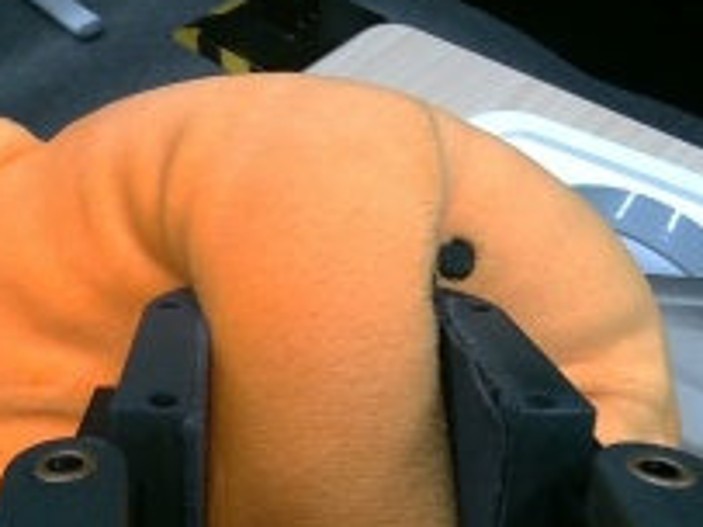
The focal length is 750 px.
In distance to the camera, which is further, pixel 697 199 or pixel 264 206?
pixel 697 199

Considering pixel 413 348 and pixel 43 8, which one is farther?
pixel 43 8

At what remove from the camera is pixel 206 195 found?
10.0 cm

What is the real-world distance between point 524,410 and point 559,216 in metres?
0.05

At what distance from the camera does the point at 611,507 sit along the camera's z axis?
0.227 ft

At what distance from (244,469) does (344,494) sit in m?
0.01

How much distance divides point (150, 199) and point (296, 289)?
32 mm

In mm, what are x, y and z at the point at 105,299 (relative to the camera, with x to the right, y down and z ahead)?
(-39, 6, 114)

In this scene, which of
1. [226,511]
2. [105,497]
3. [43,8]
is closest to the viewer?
[105,497]

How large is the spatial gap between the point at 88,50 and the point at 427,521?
5.895 ft

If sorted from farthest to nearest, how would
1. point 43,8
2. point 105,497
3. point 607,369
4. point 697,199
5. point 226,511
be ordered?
point 43,8 → point 697,199 → point 607,369 → point 226,511 → point 105,497

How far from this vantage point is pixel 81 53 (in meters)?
1.69

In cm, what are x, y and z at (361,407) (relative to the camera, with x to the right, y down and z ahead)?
(0.1, 1.7, 8.8)

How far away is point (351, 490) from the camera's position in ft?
0.28

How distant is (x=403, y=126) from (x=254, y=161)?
0.02m

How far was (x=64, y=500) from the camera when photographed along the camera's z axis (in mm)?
62

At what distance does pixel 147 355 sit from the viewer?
0.08m

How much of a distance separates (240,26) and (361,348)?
175.3 cm

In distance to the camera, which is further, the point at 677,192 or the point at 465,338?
the point at 677,192

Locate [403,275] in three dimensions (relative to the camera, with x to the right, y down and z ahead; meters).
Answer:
(0.006, 0.002, 0.093)

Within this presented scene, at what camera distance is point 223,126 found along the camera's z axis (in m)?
0.11

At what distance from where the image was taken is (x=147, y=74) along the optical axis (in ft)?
5.37

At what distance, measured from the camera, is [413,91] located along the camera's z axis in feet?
1.71
